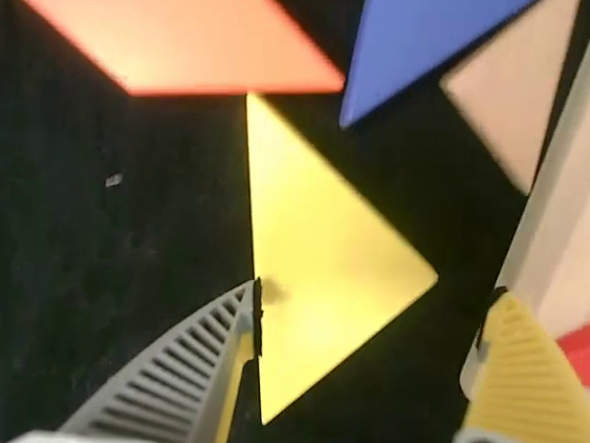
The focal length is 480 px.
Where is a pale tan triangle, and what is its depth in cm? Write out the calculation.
Location: (515, 93)
Edge pixels: (463, 61), (556, 85)
Size in the image = sqrt((556 - 463)^2 + (85 - 61)^2) = 96 px
Actual size ≈ 2.2 cm
Distance = focal length * actual size / size in the image = 480 * 2.2 / 96 = 11.0 cm
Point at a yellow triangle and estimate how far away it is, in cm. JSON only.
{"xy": [317, 281], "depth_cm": 12.4}
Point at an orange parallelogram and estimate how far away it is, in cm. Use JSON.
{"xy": [171, 29], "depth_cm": 10.4}
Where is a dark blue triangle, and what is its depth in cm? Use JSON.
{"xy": [442, 21], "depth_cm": 10.0}
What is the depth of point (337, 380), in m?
0.146
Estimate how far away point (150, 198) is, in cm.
12.3
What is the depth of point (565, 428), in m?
0.080
